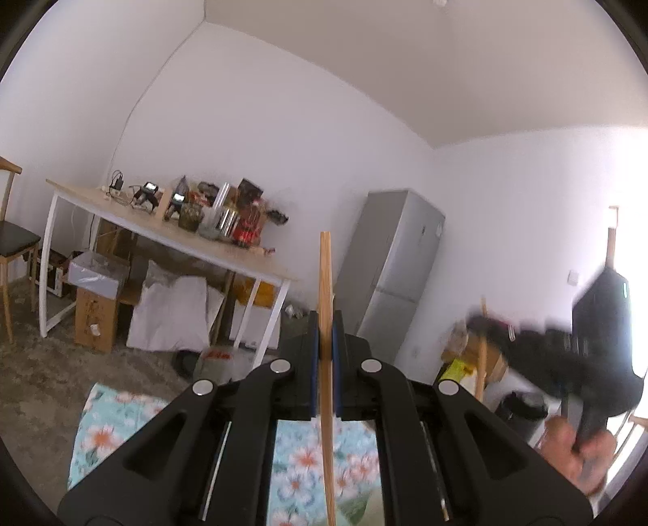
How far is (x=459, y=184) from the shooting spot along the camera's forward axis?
230.8cm

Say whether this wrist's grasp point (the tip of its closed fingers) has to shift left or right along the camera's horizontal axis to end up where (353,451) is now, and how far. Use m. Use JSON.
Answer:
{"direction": "right", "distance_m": 0.054}

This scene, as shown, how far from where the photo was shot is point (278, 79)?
6.474 ft

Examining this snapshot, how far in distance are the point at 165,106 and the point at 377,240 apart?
232.1 centimetres

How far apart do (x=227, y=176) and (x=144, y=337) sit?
142.4cm

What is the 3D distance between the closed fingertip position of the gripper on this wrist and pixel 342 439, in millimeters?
425

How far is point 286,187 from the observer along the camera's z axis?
7.051 ft

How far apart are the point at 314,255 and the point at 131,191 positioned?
168.1 cm

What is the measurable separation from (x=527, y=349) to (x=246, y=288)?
6.037 feet

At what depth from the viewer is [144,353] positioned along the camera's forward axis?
1016mm

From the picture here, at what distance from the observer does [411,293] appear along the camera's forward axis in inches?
86.65

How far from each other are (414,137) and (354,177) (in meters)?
1.101

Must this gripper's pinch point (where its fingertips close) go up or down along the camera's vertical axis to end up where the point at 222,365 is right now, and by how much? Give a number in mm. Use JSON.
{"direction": "down", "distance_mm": 511}

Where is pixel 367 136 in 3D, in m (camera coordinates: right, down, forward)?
(0.457, -1.305, 2.457)

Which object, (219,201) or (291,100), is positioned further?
(291,100)

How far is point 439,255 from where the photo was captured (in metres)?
2.286

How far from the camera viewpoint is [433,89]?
6.286 feet

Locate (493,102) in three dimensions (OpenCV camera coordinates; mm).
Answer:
(1618, -1496, 1647)

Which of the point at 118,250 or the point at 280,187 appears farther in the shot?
the point at 280,187

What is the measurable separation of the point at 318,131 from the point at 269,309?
1.708 metres

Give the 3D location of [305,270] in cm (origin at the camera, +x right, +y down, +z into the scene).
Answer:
(-18.9, 12.0, 233.1)

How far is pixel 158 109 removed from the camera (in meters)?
1.552

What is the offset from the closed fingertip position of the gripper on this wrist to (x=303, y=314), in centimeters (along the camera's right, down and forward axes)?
(-19.6, 46.4, 199.7)

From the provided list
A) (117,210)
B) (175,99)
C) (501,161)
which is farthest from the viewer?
(501,161)

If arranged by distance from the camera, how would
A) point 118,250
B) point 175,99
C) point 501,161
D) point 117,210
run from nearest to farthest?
point 117,210 < point 118,250 < point 175,99 < point 501,161

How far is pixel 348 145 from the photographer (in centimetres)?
237.1

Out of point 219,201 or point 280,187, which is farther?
point 280,187
